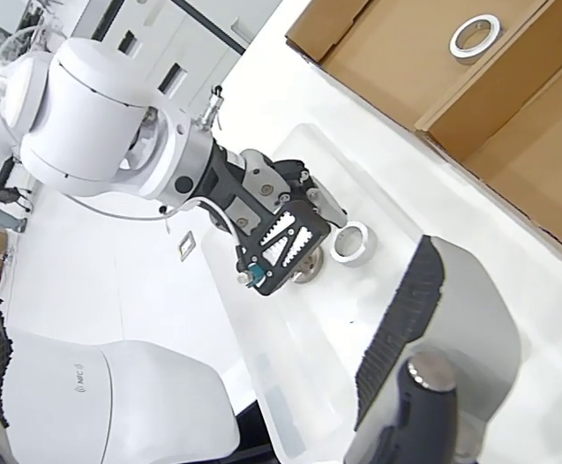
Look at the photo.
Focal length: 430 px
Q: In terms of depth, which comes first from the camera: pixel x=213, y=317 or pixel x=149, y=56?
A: Pixel x=149, y=56.
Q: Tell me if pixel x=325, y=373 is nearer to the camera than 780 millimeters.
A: Yes.
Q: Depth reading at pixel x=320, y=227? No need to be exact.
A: Roughly 293 millimeters.
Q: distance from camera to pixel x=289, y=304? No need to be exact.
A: Roughly 530 millimeters.
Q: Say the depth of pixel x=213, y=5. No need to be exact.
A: Roughly 995 millimeters.
